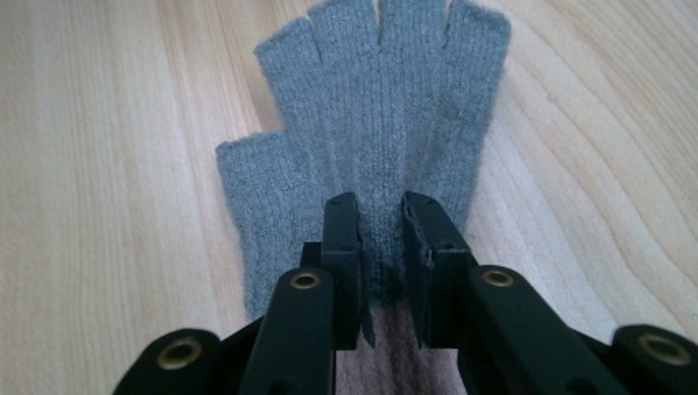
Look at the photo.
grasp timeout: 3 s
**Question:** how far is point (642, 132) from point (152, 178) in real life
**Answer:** 198mm

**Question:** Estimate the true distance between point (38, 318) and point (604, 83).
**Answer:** 240mm

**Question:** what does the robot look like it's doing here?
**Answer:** It looks like the gripper is reaching down to pick up or handle a fingerless glove.

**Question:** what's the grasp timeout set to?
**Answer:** The grasp timeout is set to 3 s.

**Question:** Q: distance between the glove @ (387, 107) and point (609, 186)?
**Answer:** 98mm

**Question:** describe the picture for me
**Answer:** A black two-jaw gripper is positioned over a grey knit fingerless glove lying on a light wood-grain surface.

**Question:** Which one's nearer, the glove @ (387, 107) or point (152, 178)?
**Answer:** the glove @ (387, 107)

